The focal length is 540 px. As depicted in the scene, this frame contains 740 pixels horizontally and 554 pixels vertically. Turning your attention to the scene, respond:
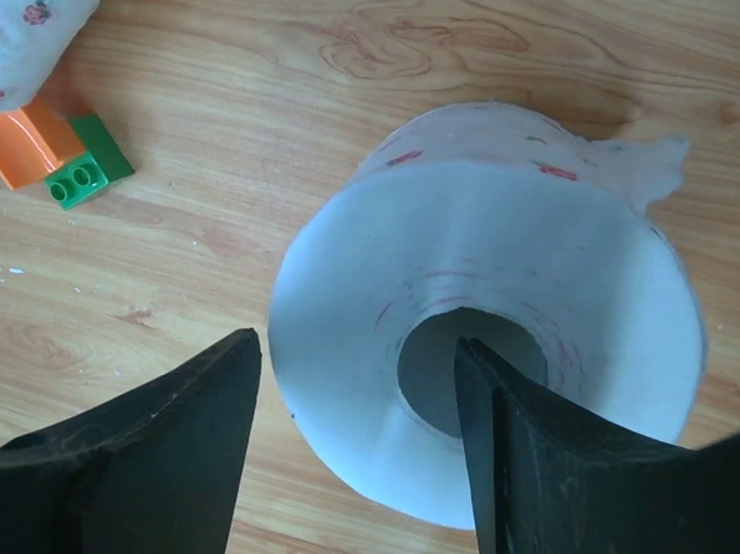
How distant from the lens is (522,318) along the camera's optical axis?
0.125 m

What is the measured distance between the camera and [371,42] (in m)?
0.215

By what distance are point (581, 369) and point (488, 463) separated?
0.042m

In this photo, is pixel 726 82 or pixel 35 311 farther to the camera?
pixel 35 311

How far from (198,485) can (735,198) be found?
222 mm

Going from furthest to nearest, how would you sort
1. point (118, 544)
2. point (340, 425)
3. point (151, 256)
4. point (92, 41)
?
point (151, 256), point (92, 41), point (340, 425), point (118, 544)

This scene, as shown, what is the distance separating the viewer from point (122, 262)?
283 mm

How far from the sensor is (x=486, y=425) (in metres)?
0.101

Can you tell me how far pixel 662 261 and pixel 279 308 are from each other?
0.090 m

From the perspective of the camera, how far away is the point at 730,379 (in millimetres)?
242

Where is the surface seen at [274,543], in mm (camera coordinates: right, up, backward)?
(-63, -176, -349)

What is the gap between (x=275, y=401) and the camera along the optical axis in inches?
11.82

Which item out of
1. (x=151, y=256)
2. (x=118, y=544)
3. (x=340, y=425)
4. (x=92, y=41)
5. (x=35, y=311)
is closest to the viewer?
(x=118, y=544)

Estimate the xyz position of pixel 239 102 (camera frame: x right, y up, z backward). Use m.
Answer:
(-0.057, 0.077, -0.236)

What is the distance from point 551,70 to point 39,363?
0.326 m

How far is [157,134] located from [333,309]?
0.539 feet

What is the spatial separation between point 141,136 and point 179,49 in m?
0.046

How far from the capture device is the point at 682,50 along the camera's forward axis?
0.638 feet

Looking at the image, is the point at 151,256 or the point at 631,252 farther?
the point at 151,256

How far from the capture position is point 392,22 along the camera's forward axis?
0.691 ft

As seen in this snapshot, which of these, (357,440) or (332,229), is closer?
(332,229)

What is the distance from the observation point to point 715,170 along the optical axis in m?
0.208

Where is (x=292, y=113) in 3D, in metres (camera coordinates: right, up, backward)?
(-0.033, 0.071, -0.233)
